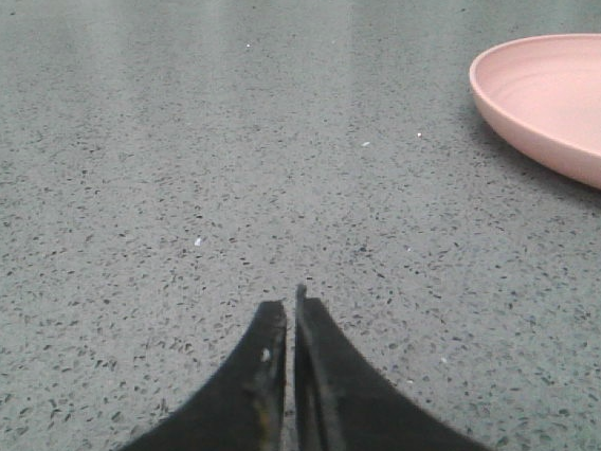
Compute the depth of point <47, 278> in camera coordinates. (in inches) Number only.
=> 7.8
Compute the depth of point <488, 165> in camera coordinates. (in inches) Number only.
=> 10.6
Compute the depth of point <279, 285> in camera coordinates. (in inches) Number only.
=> 7.8
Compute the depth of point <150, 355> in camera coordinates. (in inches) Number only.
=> 6.7
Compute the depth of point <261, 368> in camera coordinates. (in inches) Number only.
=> 3.3
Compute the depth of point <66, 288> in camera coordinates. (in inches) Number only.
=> 7.7
